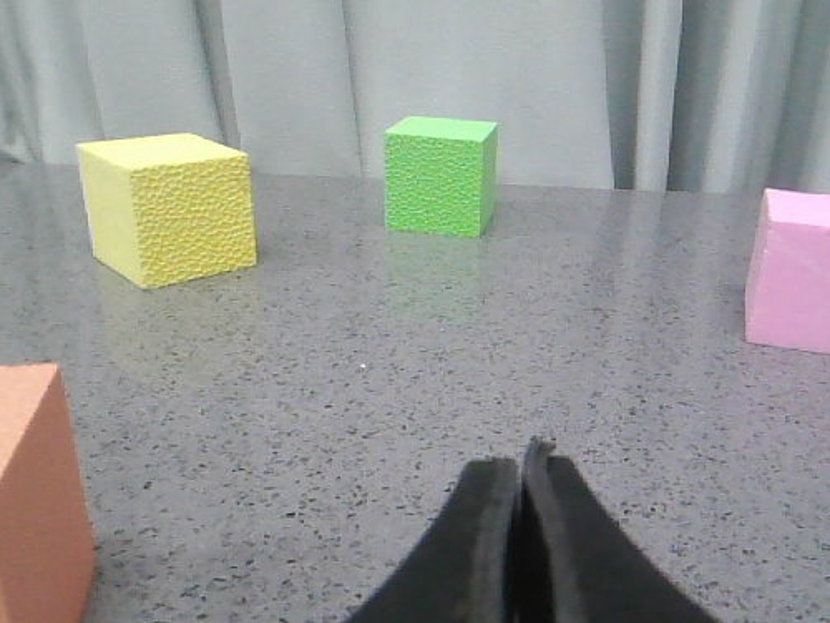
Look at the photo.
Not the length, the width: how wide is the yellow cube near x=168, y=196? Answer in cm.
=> 8.3
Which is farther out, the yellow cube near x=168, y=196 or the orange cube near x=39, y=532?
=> yellow cube
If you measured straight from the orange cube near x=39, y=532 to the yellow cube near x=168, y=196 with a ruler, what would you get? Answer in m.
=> 0.248
